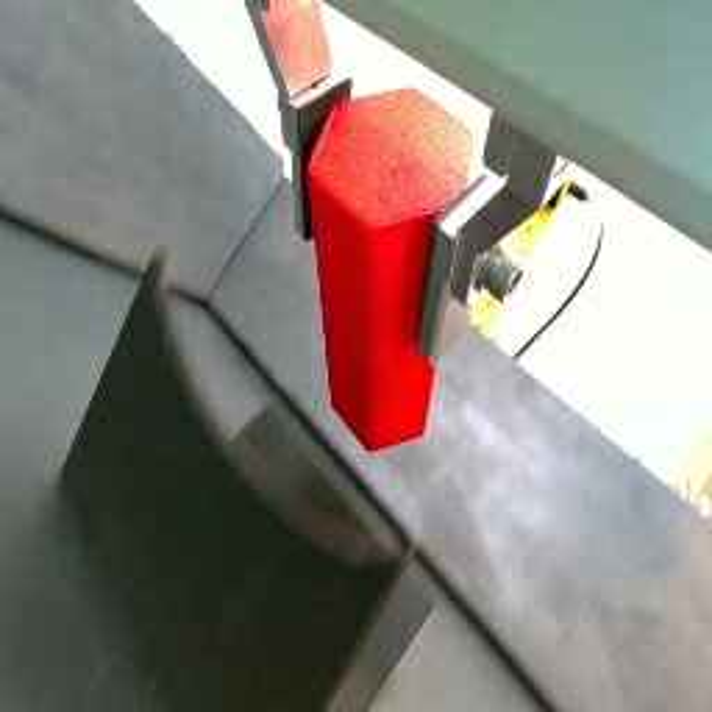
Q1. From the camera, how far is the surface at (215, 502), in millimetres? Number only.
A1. 130

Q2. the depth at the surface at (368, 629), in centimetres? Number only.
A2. 10.6

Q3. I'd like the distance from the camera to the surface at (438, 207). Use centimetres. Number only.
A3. 11.2

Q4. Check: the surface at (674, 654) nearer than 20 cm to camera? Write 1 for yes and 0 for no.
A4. 0

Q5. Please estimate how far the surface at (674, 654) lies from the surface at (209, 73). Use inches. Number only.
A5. 37.4

